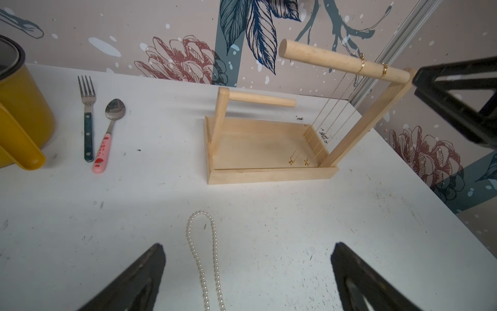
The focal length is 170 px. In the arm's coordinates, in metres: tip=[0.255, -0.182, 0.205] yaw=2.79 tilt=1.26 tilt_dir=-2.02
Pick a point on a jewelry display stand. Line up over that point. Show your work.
Jewelry display stand: pixel (269, 175)
Where the gripper would land: (205, 300)
Gap right in the picture ≈ 0.096 m
Gap up in the picture ≈ 0.190 m
Picture right, in the arm's axes = (cos(yaw), sin(yaw)) = (cos(2.79), sin(2.79)) = (-0.939, 0.344)
Picture up, in the arm's axes = (-sin(yaw), cos(yaw)) = (-0.344, -0.939)
Move = gap right × picture right + gap up × picture up = 0.096 × (-0.939, 0.344) + 0.190 × (-0.344, -0.939) = (-0.156, -0.145) m
New position = tip + move = (0.255, -0.182) + (-0.156, -0.145) = (0.099, -0.327) m
Distance to move = √((-0.156)² + (-0.145)²) = 0.213 m
Already lined up (within 0.02 m)? 0.213 ≥ 0.02, so no
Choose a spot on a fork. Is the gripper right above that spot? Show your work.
Fork: pixel (87, 107)
Where the gripper would land: (205, 300)
Gap right in the picture ≈ -0.293 m
Gap up in the picture ≈ 0.288 m
Picture right, in the arm's axes = (cos(yaw), sin(yaw)) = (cos(2.79), sin(2.79)) = (-0.939, 0.344)
Picture up, in the arm's axes = (-sin(yaw), cos(yaw)) = (-0.344, -0.939)
Move = gap right × picture right + gap up × picture up = -0.293 × (-0.939, 0.344) + 0.288 × (-0.344, -0.939) = (0.176, -0.371) m
New position = tip + move = (0.255, -0.182) + (0.176, -0.371) = (0.431, -0.553) m
Distance to move = √(0.176² + (-0.371)²) = 0.411 m
Lined up (within 0.02 m)? 0.411 ≥ 0.02, so no
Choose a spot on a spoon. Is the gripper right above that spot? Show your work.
Spoon: pixel (114, 113)
Where the gripper would land: (205, 300)
Gap right in the picture ≈ -0.238 m
Gap up in the picture ≈ 0.282 m
Picture right, in the arm's axes = (cos(yaw), sin(yaw)) = (cos(2.79), sin(2.79)) = (-0.939, 0.344)
Picture up, in the arm's axes = (-sin(yaw), cos(yaw)) = (-0.344, -0.939)
Move = gap right × picture right + gap up × picture up = -0.238 × (-0.939, 0.344) + 0.282 × (-0.344, -0.939) = (0.126, -0.347) m
New position = tip + move = (0.255, -0.182) + (0.126, -0.347) = (0.381, -0.529) m
Distance to move = √(0.126² + (-0.347)²) = 0.369 m
Lined up (within 0.02 m)? 0.369 ≥ 0.02, so no
